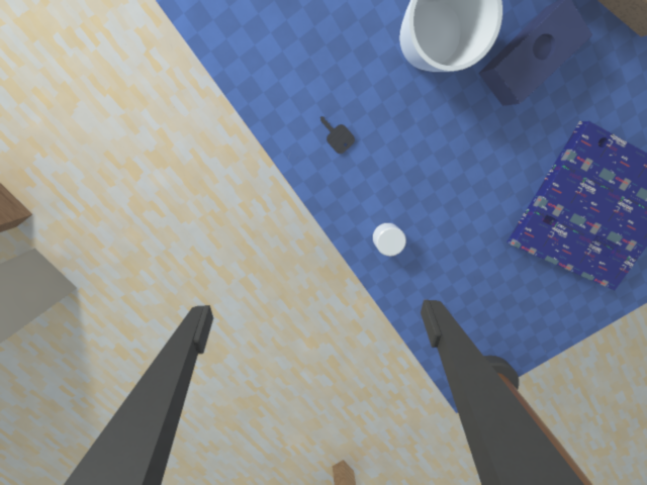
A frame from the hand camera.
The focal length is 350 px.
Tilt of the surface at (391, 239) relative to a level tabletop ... 0 degrees
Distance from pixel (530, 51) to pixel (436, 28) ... 3.9 inches
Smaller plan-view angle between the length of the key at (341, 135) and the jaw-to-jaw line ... 48 degrees
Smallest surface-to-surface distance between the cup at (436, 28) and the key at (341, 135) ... 3.8 inches
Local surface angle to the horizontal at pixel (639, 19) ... 90 degrees
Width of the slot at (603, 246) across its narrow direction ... 0.8 inches
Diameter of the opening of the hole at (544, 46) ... 1.0 inches
